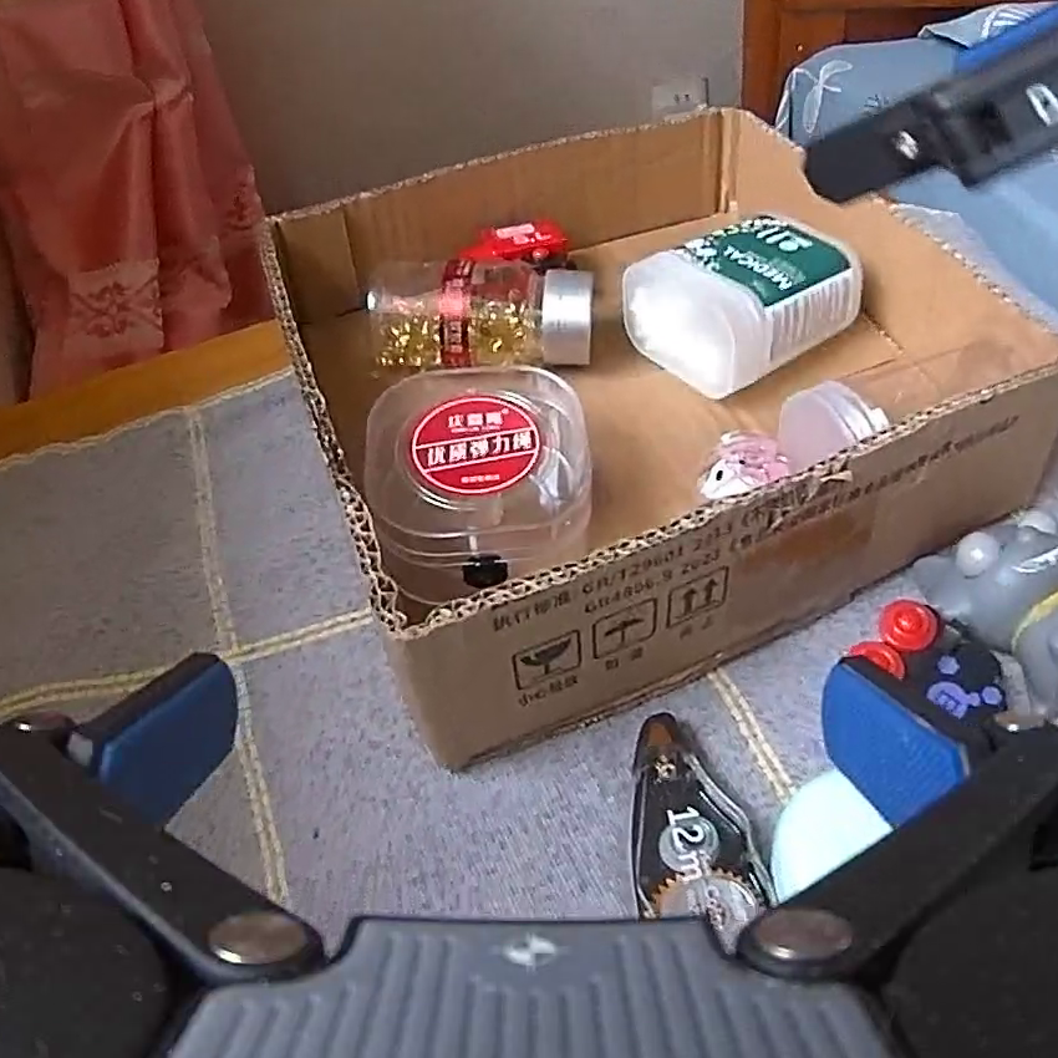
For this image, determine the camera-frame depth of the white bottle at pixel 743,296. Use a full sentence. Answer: The depth of the white bottle at pixel 743,296 is 35 cm.
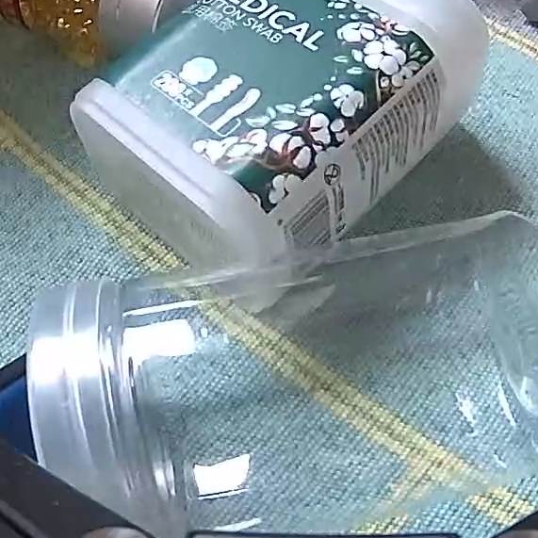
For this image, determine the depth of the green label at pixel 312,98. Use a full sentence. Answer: The depth of the green label at pixel 312,98 is 15 cm.
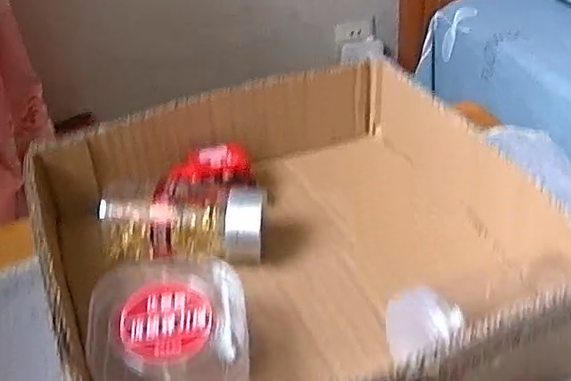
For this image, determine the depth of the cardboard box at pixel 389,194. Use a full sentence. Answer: The depth of the cardboard box at pixel 389,194 is 43 cm.
